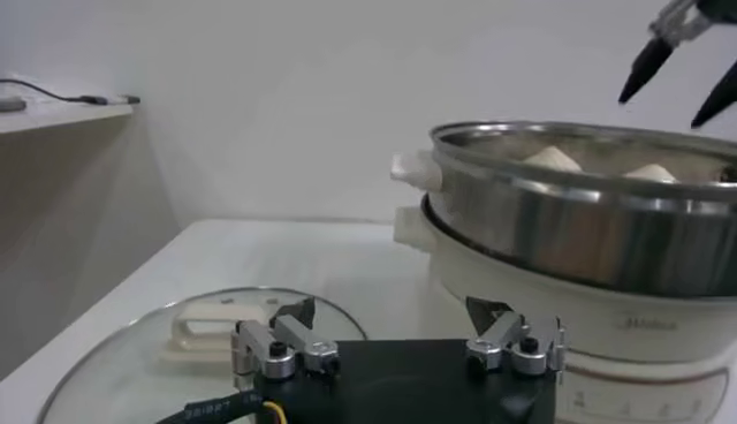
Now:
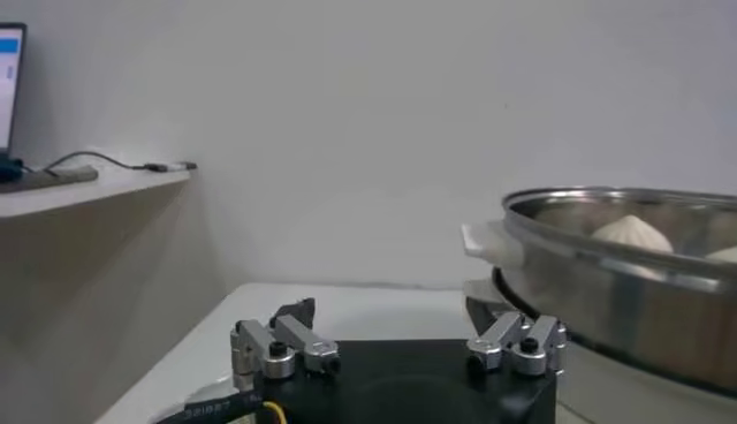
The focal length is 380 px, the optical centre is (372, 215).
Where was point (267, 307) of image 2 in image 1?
[220, 239]
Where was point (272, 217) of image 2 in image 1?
[222, 153]
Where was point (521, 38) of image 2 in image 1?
out of view
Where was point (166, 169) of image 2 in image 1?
[105, 102]
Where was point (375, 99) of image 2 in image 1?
[323, 32]
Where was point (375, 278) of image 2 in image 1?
[327, 212]
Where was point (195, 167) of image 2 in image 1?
[138, 101]
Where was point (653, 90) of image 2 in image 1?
[589, 31]
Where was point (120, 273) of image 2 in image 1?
[67, 212]
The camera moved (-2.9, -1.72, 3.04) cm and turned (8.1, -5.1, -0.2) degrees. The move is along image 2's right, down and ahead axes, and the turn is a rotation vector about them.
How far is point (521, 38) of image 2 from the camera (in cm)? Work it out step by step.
Same point in image 1: out of view, so can't triangulate
Estimated depth: about 59.7 cm
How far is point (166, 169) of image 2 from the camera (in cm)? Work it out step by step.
Same point in image 1: (105, 102)
Lens distortion: small
Corrected for the turn = (105, 102) rotated by (-8.1, 5.1, 0.2) degrees = (160, 162)
Disparity in y = 162 - 169 = -7 px, too small to triangulate
Estimated depth: about 64.2 cm
